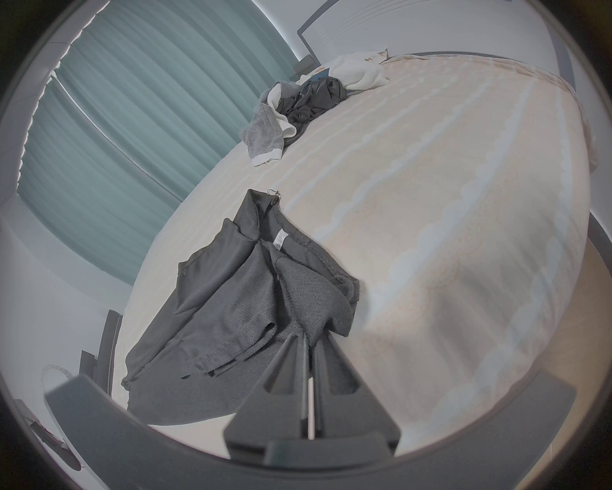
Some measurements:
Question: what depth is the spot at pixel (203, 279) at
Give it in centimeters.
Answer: 21.4 cm

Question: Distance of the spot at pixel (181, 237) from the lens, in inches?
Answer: 18.0 in

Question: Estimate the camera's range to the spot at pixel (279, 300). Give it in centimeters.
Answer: 12.7 cm

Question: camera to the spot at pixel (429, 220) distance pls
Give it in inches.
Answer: 3.9 in

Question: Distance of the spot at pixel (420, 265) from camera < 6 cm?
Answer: nope

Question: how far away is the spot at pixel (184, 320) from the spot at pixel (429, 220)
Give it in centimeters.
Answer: 29.0 cm

